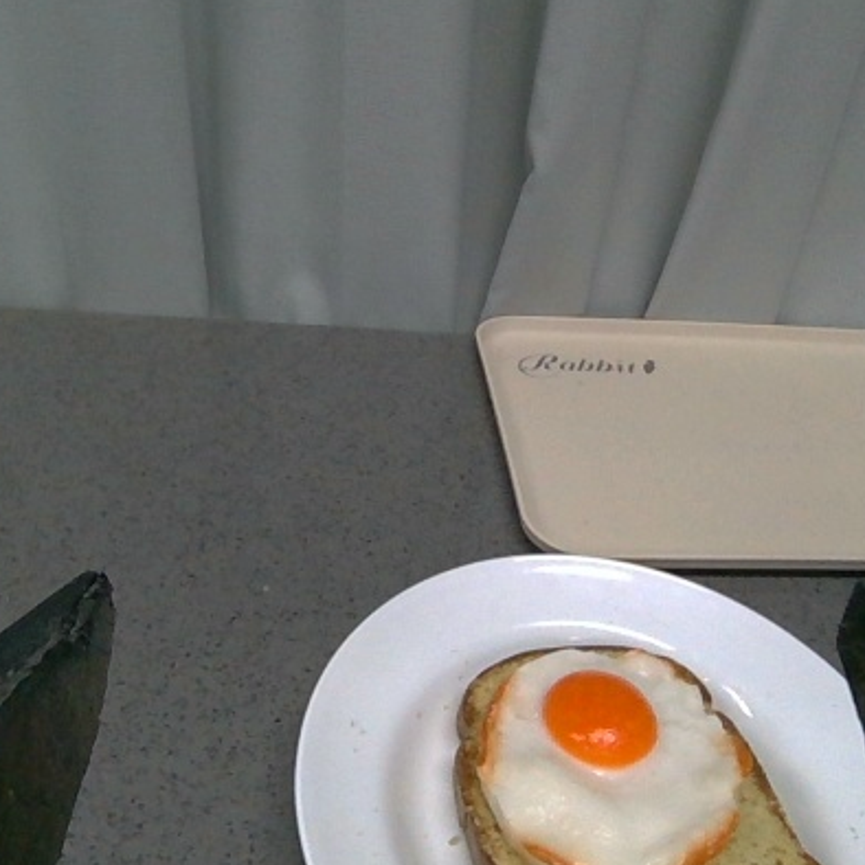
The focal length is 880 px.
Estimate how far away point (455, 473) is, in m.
0.515
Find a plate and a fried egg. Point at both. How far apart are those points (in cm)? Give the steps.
Plate: pixel (376, 815), depth ~ 30.0 cm
Fried egg: pixel (611, 769), depth ~ 29.3 cm
Gap in the image plane ~ 8.1 cm
Depth gap = 30.0 - 29.3 = 0.7 cm
Total distance = sqrt(gap in the image plane**2 + depth gap**2) = sqrt(8.1**2 + 0.7**2) = 8.1 cm
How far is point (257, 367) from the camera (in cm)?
60.8
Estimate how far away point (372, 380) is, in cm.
60.3
